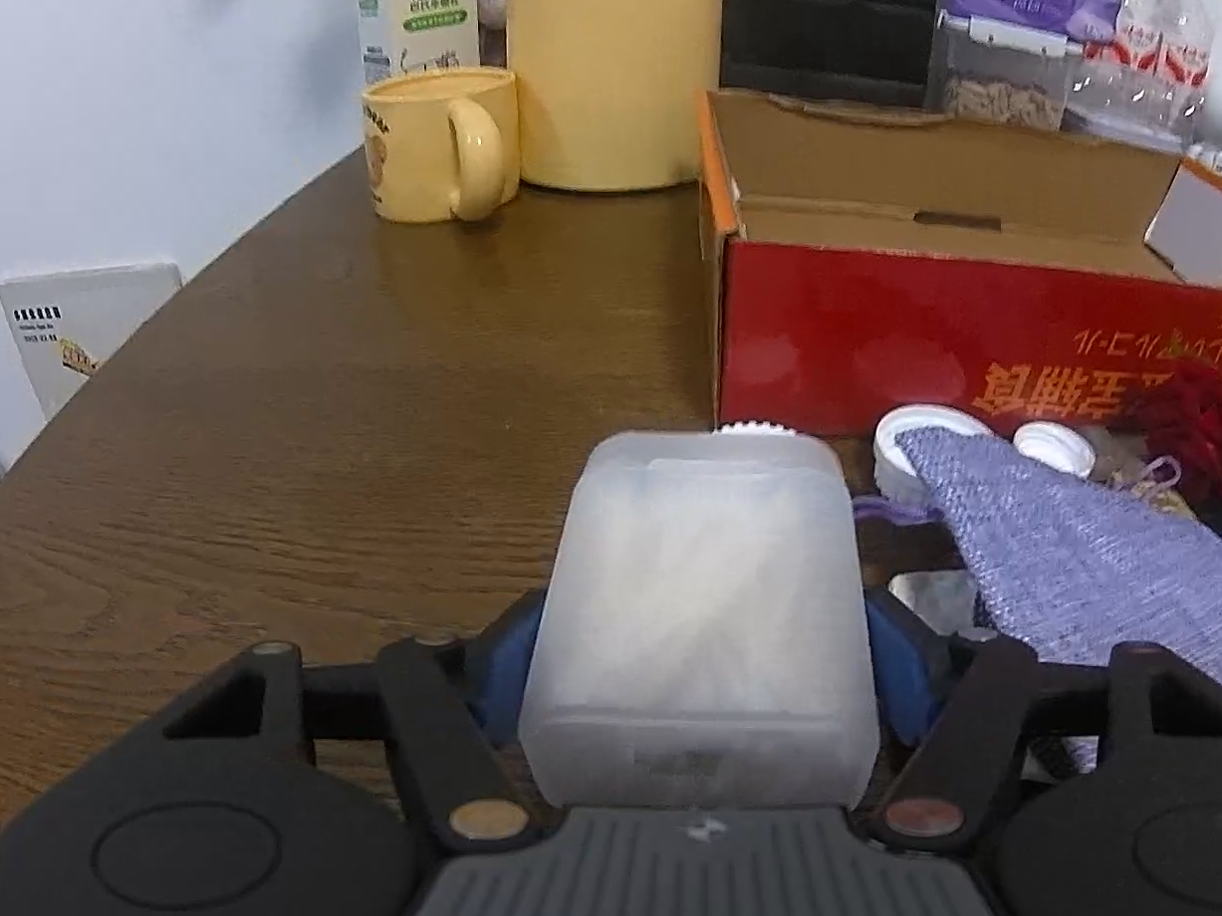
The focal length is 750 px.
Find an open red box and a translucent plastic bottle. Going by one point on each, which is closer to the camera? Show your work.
Open red box: pixel (1014, 343), depth ~ 22.6 cm
Translucent plastic bottle: pixel (705, 611), depth ~ 12.4 cm
Compare the depths: 12.4 < 22.6
Closer to the camera: translucent plastic bottle
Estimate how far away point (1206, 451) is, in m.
0.200
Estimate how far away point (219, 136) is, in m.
0.645
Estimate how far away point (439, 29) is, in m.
0.458
